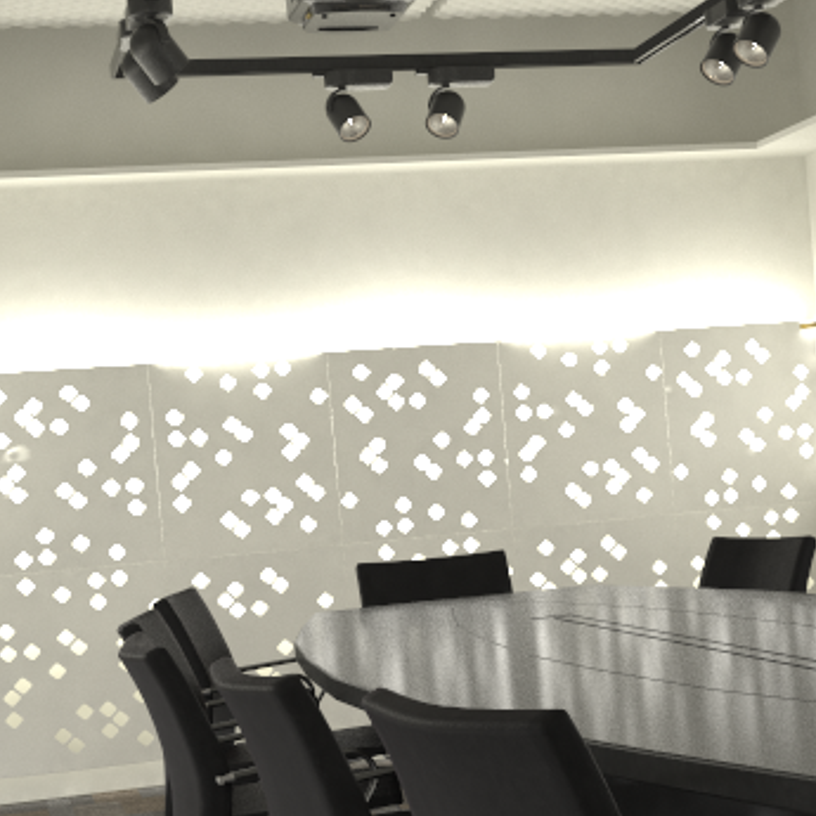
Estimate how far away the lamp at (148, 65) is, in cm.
479.7
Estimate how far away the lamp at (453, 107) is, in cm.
566.7
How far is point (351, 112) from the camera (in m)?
5.514
